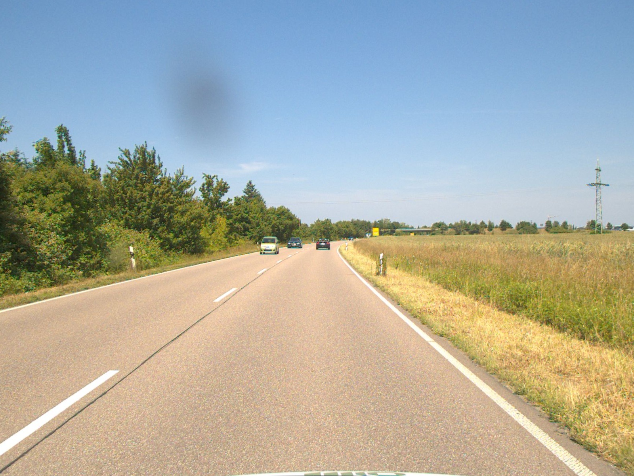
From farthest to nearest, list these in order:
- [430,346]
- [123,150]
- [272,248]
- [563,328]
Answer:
[272,248] → [123,150] → [563,328] → [430,346]

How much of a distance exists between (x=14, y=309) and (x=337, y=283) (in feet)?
35.6

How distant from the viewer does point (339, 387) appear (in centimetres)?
665

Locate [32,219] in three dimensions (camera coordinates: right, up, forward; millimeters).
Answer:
(-9956, 633, 22466)

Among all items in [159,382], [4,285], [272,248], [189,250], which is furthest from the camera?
[272,248]

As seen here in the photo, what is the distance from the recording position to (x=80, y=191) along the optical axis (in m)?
27.4

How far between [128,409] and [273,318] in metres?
6.59

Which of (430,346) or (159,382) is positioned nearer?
(159,382)

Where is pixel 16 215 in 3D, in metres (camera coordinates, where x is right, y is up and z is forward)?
(-9.37, 0.68, 20.01)

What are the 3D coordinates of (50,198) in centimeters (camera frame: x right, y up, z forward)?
(-1041, 147, 2508)

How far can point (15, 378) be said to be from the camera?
7004 mm

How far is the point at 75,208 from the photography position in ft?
85.6

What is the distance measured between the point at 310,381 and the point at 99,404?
2191mm

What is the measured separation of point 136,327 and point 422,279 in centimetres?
1505

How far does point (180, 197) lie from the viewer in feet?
176

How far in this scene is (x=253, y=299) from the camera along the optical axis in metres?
15.9

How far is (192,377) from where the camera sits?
7005 millimetres

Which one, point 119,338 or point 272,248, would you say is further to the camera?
point 272,248

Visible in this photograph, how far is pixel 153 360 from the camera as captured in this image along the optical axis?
792 cm

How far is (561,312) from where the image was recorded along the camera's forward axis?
10.8 m

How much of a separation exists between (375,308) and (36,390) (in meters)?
8.82

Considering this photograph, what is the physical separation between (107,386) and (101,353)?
6.38 feet

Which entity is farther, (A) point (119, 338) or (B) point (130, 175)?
(B) point (130, 175)
